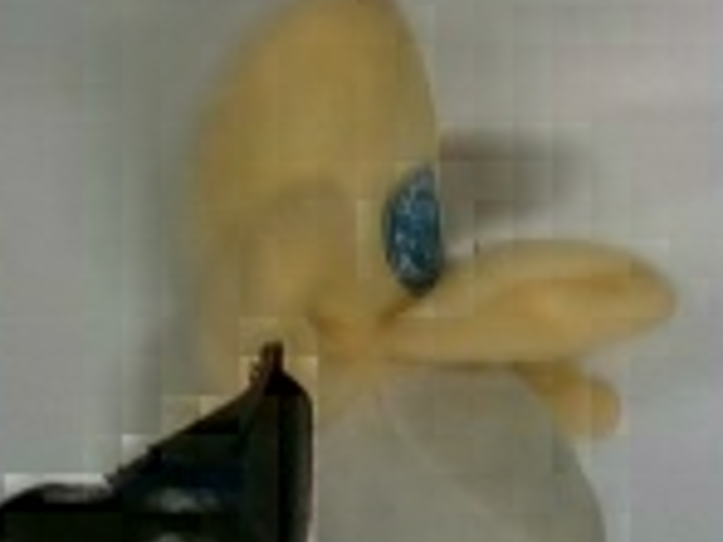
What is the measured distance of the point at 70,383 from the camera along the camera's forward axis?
0.806 feet

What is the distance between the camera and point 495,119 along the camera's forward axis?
249 millimetres

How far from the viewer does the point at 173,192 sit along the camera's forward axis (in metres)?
0.247

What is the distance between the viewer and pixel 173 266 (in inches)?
9.70

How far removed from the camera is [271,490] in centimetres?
12.9

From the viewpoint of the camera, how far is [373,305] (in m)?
0.225

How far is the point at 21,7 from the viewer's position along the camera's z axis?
0.803 ft

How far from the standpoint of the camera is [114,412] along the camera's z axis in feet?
0.807

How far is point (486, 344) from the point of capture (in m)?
0.224
